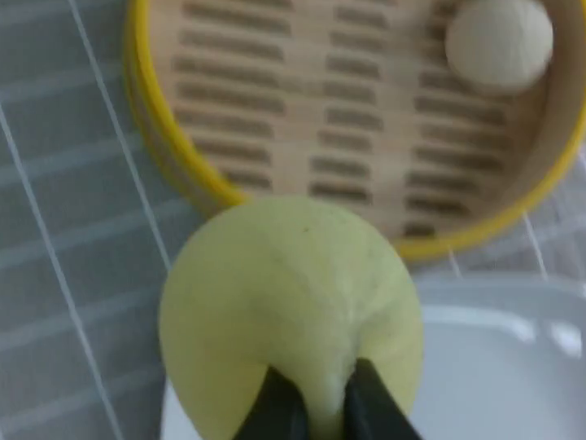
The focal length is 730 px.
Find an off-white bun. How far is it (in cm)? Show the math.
Position in the image: (501, 31)
Edge pixels: (458, 14), (546, 67)
Size in the image = sqrt((546 - 458)**2 + (67 - 14)**2) = 103 px
True size ~ 5.1 cm
Distance = focal length * true size / size in the image = 730 * 5.1 / 103 = 36.1 cm
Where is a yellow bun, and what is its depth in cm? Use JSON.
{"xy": [288, 298], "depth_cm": 10.7}
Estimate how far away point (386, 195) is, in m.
0.354
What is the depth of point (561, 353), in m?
0.396
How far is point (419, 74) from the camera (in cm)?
36.8
